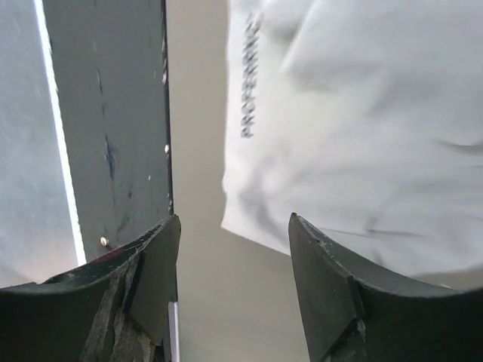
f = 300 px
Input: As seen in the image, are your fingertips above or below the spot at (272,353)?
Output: The fingertips appear above the spot at (272,353) in the image.
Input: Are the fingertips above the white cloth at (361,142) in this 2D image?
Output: No.
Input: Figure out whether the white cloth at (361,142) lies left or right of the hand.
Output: Hmm, right.
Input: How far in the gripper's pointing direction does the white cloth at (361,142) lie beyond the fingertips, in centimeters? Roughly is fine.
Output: The white cloth at (361,142): 5 cm.
